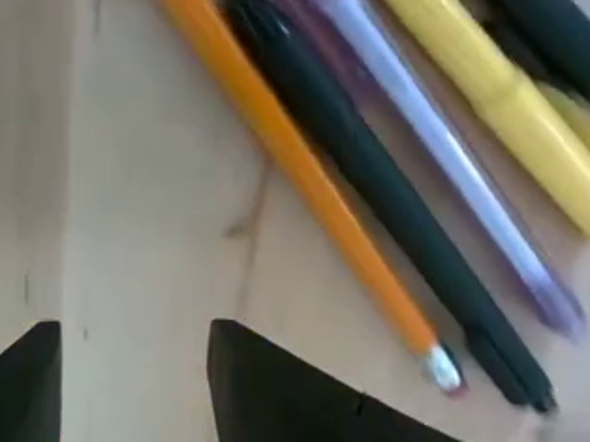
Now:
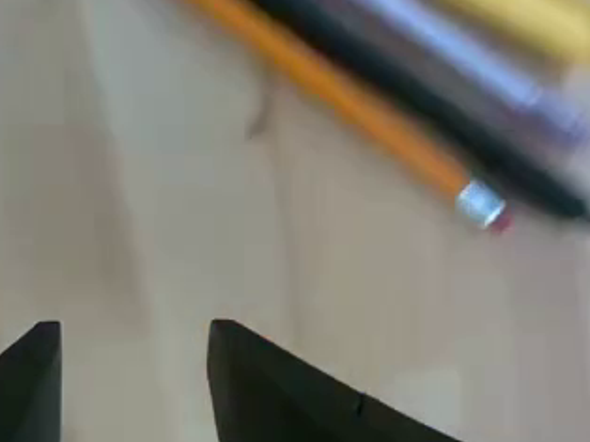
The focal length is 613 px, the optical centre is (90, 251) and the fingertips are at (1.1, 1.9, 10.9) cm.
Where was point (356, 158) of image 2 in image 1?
[331, 281]
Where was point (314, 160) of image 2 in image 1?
[288, 272]
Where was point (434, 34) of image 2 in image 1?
[473, 182]
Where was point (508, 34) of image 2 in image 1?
[552, 201]
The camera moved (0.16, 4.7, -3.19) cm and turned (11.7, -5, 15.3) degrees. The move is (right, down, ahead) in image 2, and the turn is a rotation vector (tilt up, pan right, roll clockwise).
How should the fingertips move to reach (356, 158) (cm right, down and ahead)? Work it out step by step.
Same point in image 1: (331, 281)
Lens distortion: small
Corrected for the turn = (331, 281) rotated by (-11.7, 5, -15.3) degrees = (417, 335)
Disparity in y = 335 − 158 = 177 px
Pixels from centre = 335 − 251 = 84 px
Depth = (focal length × move down − pixels from centre × move ahead) ÷ disparity = (613 × 4.7 − 84 × (-3.19)) ÷ 177 = (2881.1 − (-267.96)) ÷ 177 = 3149.06 ÷ 177 = 17.8 cm
Right of the camera = (x − centre x) × depth ÷ focal length = (356 − 90) × 17.8 ÷ 613 = 7.7 cm
Down from the camera = (y − centre y) × depth ÷ focal length = (158 − 251) × 17.8 ÷ 613 = -2.7 cm
Offset = (right, down, depth) − fingertips = (7.7, -2.7, 17.8) − (1.1, 1.9, 10.9) = (6.6, -4.6, 6.9) cm
If I closed now, would that point be between the fingertips? no
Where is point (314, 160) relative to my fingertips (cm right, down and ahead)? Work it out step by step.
Same point in image 1: (288, 272)
Lens distortion: small
Corrected for the turn = (288, 272) rotated by (-11.7, 5, -15.3) degrees = (369, 337)
Disparity in y = 337 − 160 = 177 px
Pixels from centre = 337 − 251 = 86 px
Depth = (focal length × move down − pixels from centre × move ahead) ÷ disparity = (613 × 4.7 − 86 × (-3.19)) ÷ 177 = (2881.1 − (-274.34)) ÷ 177 = 3155.44 ÷ 177 = 17.8 cm
Right of the camera = (x − centre x) × depth ÷ focal length = (314 − 90) × 17.8 ÷ 613 = 6.5 cm
Down from the camera = (y − centre y) × depth ÷ focal length = (160 − 251) × 17.8 ÷ 613 = -2.6 cm
Offset = (right, down, depth) − fingertips = (6.5, -2.6, 17.8) − (1.1, 1.9, 10.9) = (5.4, -4.5, 6.9) cm
If I closed now, would that point be between the fingertips? no
